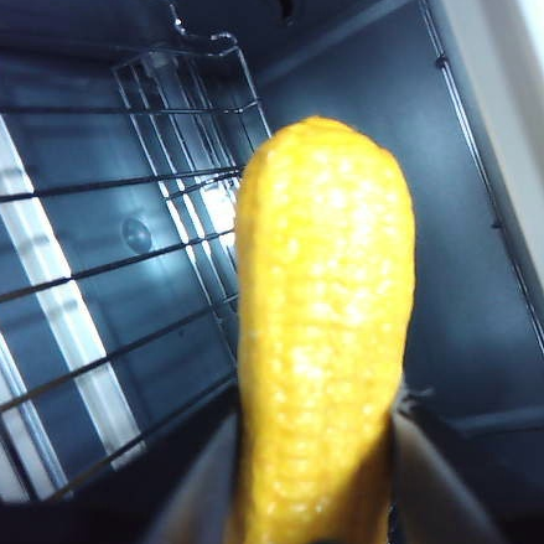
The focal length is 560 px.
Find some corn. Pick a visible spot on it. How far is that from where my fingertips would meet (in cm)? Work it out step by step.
Where the fingertips would meet: pixel (316, 399), depth ≈ 13.4 cm
Corn: pixel (325, 224), depth ≈ 10.3 cm
Forward = object depth − fingertip depth = 10.3 − 13.4 = -3.1 cm
Right of the fingertips ≈ 0.2 cm
Down from the fingertips ≈ -3.8 cm
Straight-line distance = √(forward² + right² + down²) = √((-3.1)² + 0.2² + (-3.8)²) = 4.9 cm
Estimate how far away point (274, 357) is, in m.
0.105
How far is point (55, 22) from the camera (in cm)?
21.0
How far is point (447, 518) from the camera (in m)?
0.091
